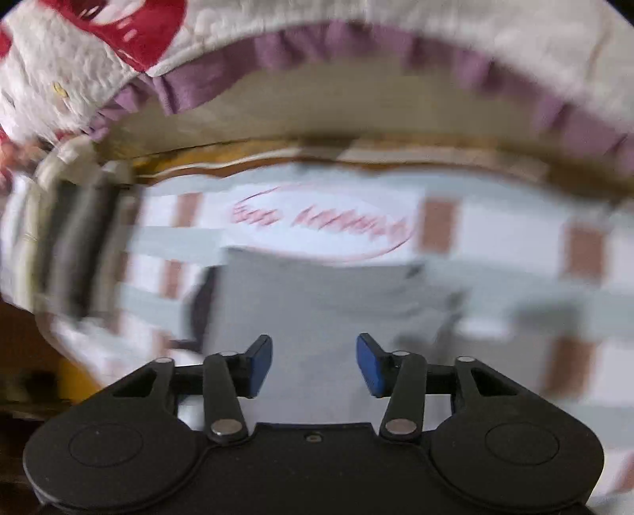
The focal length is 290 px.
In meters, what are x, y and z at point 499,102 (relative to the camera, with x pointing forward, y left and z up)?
(0.215, -0.184, 0.171)

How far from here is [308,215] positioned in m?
0.382

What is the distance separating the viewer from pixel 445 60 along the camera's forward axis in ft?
0.551

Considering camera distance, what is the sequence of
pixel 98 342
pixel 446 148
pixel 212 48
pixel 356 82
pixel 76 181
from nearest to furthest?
pixel 212 48, pixel 356 82, pixel 446 148, pixel 76 181, pixel 98 342

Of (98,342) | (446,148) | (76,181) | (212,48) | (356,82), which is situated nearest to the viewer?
(212,48)

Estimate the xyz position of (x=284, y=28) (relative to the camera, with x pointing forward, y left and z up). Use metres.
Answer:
(0.185, 0.025, 0.207)

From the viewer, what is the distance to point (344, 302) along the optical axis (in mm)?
338

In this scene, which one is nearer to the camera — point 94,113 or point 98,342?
point 94,113

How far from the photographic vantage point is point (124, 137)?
47.1 centimetres

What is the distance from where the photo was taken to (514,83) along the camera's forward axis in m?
0.141

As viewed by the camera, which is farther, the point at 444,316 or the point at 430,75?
the point at 444,316

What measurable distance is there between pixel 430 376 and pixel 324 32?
0.254 metres

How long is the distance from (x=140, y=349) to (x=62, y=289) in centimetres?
22.0

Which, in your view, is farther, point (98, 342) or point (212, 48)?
point (98, 342)

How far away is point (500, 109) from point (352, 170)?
200mm

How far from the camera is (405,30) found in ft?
0.502

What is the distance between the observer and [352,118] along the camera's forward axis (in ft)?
1.101

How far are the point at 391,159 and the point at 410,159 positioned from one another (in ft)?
0.081

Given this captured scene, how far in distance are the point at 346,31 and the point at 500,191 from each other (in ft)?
0.756

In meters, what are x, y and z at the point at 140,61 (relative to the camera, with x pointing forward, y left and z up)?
(0.189, 0.164, 0.201)

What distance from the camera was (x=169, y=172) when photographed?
0.548m

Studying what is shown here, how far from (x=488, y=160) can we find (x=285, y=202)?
0.270 meters

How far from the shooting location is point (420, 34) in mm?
150
